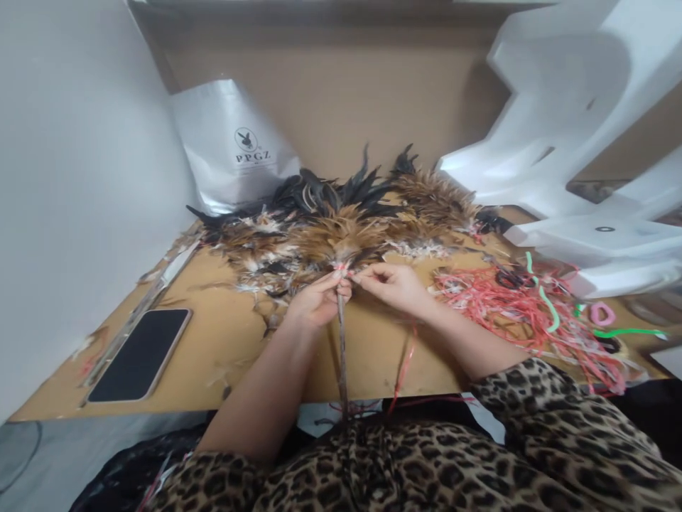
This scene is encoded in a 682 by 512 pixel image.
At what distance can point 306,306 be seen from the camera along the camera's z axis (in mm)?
303

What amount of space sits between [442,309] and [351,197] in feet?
0.82

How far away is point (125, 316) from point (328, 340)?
36.3cm

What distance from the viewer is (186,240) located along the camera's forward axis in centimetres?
55.9

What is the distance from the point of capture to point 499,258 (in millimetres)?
497

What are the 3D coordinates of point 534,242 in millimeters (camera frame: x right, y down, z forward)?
(415, -39, 477)

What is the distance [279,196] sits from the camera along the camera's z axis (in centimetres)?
58.4

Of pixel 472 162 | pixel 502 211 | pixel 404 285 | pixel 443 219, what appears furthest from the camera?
pixel 472 162

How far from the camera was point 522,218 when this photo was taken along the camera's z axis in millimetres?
627

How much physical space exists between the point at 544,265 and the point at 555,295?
0.10 meters

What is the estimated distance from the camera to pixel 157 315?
0.42m

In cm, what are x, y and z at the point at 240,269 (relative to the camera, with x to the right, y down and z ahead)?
(-20.6, 3.7, 46.1)

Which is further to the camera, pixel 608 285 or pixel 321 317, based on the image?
pixel 608 285

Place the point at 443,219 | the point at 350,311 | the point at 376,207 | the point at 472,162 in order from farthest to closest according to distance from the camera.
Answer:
the point at 472,162 → the point at 443,219 → the point at 350,311 → the point at 376,207

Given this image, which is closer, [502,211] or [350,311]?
[350,311]

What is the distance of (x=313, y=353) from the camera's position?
0.977 feet

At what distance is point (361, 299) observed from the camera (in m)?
0.41

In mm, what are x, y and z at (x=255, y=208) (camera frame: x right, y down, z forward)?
(-230, -170, 604)

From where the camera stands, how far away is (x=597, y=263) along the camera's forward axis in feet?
1.26

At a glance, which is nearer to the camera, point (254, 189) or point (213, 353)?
point (213, 353)

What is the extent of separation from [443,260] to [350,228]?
0.28 m

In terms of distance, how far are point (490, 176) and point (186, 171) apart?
0.86m

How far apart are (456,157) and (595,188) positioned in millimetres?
385
